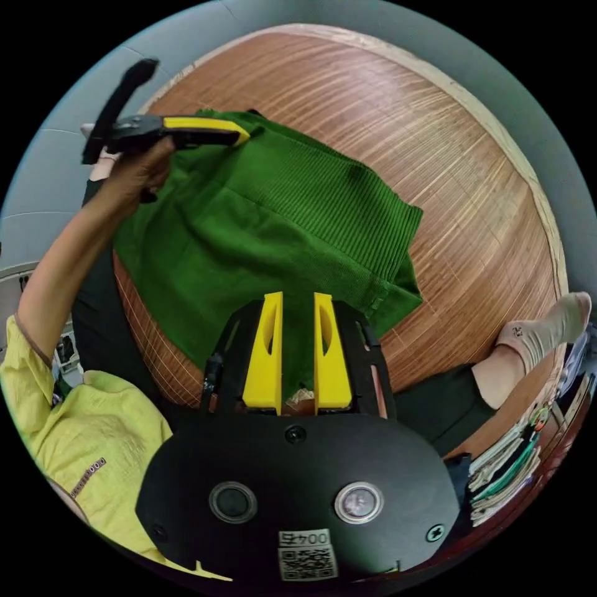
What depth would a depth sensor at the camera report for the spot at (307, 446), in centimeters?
4 cm
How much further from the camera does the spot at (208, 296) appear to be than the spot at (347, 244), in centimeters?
4 cm
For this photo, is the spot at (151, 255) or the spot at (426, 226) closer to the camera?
The spot at (426, 226)
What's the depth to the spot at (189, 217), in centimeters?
20 cm
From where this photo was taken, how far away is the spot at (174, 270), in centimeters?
21 cm
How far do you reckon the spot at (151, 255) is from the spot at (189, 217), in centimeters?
10 cm
